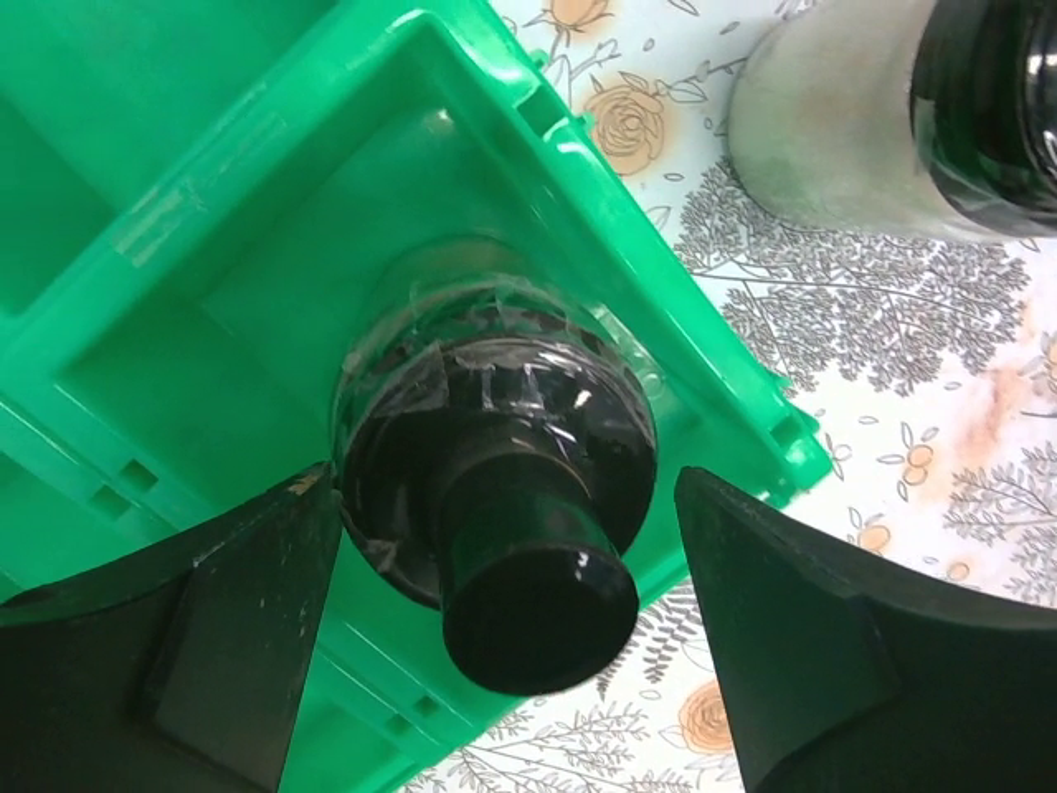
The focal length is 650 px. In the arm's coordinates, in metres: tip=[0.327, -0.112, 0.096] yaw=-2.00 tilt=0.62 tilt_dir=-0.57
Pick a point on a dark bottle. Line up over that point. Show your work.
Dark bottle: pixel (497, 450)
Going straight down, the gripper lands at: (509, 480)
Error right in the image: about -0.006 m
Error up in the image: about 0.026 m
Image right, in the arm's axes = (cos(yaw), sin(yaw)) = (cos(-2.00), sin(-2.00)) = (-0.416, -0.909)
Image up, in the arm's axes = (-sin(yaw), cos(yaw)) = (0.909, -0.416)
Move = error right * image right + error up * image up = -0.006 * (-0.416, -0.909) + 0.026 * (0.909, -0.416) = (0.026, -0.005) m
Target = tip + move = (0.327, -0.112) + (0.026, -0.005) = (0.353, -0.117) m
Length of the move = sqrt(0.026^2 + (-0.005)^2) = 0.026 m
Lined up to begin with (within 0.02 m)? 0.026 >= 0.02, so no
